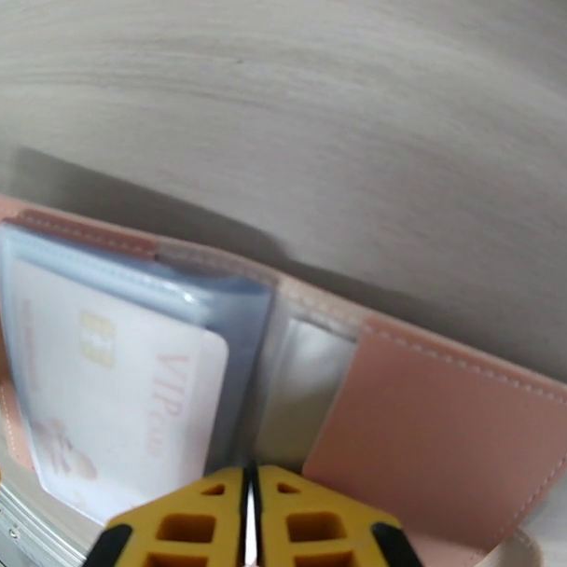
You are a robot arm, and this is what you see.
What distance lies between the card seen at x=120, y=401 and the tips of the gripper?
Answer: 0.042 metres.
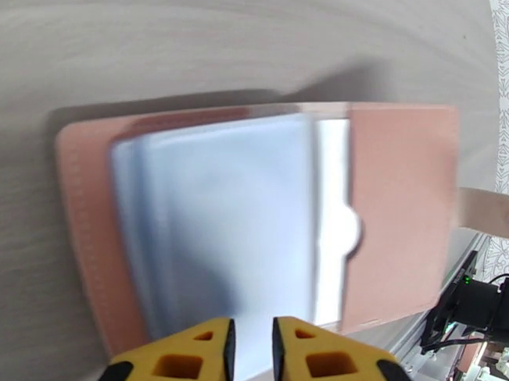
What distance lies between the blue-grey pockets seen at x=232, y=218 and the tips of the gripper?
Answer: 0.037 metres.
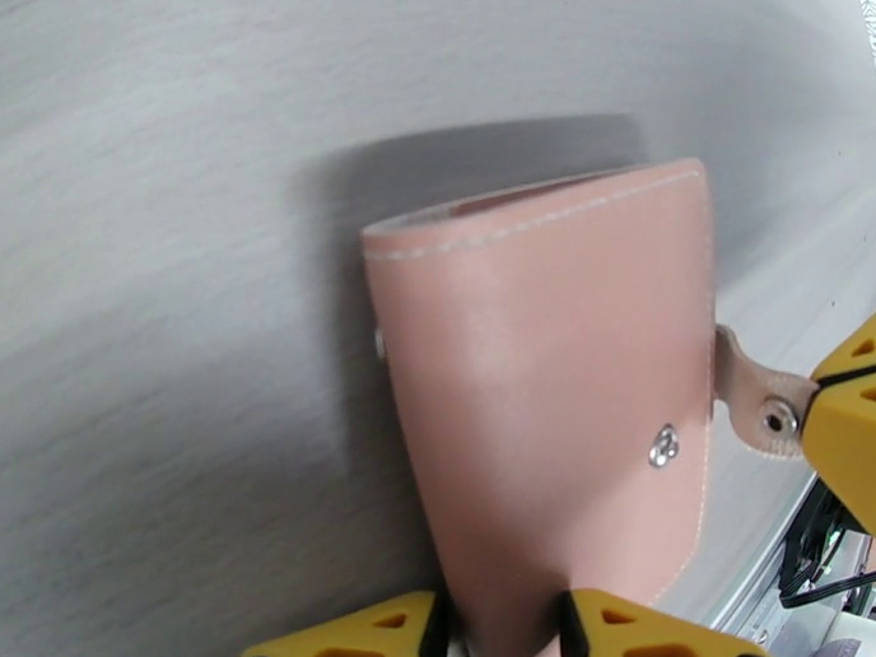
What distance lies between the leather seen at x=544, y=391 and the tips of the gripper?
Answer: 0.048 metres.
